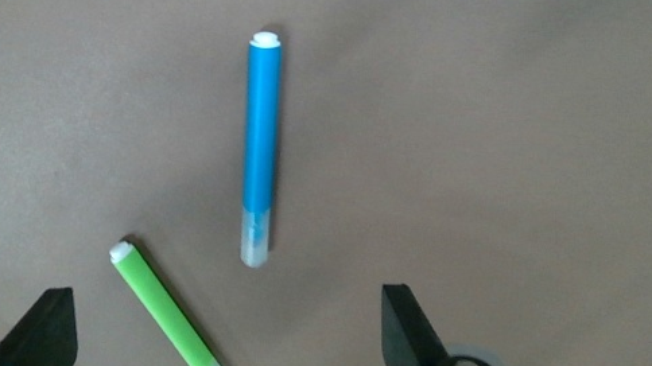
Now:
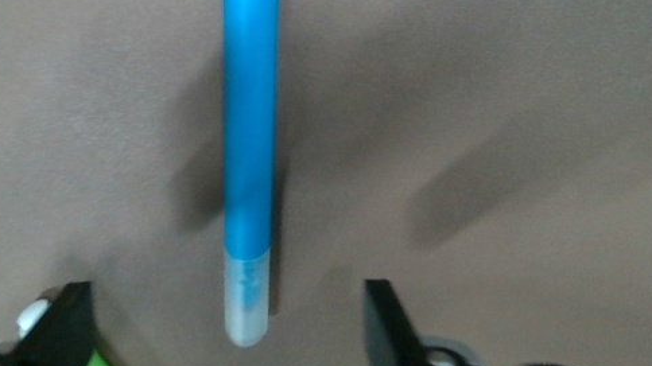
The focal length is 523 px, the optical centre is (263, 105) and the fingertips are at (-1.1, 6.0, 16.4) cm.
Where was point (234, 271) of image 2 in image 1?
[248, 219]
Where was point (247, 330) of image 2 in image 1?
[255, 258]
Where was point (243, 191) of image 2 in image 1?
[255, 172]
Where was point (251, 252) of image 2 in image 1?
[259, 208]
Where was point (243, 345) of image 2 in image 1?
[252, 266]
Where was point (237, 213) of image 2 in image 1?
[251, 186]
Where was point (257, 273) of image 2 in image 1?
[263, 222]
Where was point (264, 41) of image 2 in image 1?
[271, 90]
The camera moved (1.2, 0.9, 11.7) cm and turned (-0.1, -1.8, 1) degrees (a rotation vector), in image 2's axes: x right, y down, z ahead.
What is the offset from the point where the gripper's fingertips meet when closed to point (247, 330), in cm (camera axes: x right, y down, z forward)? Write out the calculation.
Match in image 1: (255, 258)
Lens distortion: small
Without the rotation = (255, 258) rotated by (0.1, 1.8, -1) degrees = (274, 257)
Parallax in y = 257 - 330 = -73 px
Pixels from centre = 257 - 105 = 152 px
Depth = (focal length × move down - pixels from centre × move ahead) / parallax = (523 × 0.9 - 152 × 11.7) / (-73) = (470.7 - 1778.4) / (-73) = -1307.7 / (-73) = 17.9 cm
Right of the camera = (x - centre x) × depth / focal length = (247 - 263) × 17.9 / 523 = -0.5 cm
Down from the camera = (y - centre y) × depth / focal length = (330 - 105) × 17.9 / 523 = 7.7 cm
From the fingertips = (right, down, depth) - fingertips = (-0.5, 7.7, 17.9) - (-1.1, 6.0, 16.4) = (0.6, 1.7, 1.5) cm
Would closing now pinch that exact spot? no
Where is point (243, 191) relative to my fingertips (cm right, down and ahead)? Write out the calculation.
Match in image 1: (255, 172)
Lens distortion: small
Without the rotation = (255, 172) rotated by (0.1, 1.8, -1) degrees = (273, 171)
Parallax in x = 273 - 243 = 30 px
Pixels from centre = 273 - 263 = 10 px
Depth = (focal length × move right - pixels from centre × move ahead) / parallax = (523 × 1.2 - 10 × 11.7) / 30 = (627.6 - 117) / 30 = 510.6 / 30 = 17.0 cm
Right of the camera = (x - centre x) × depth / focal length = (243 - 263) × 17.0 / 523 = -0.7 cm
Down from the camera = (y - centre y) × depth / focal length = (191 - 105) × 17.0 / 523 = 2.8 cm
From the fingertips = (right, down, depth) - fingertips = (-0.7, 2.8, 17.0) - (-1.1, 6.0, 16.4) = (0.4, -3.2, 0.6) cm
Would closing now pinch that exact spot? no
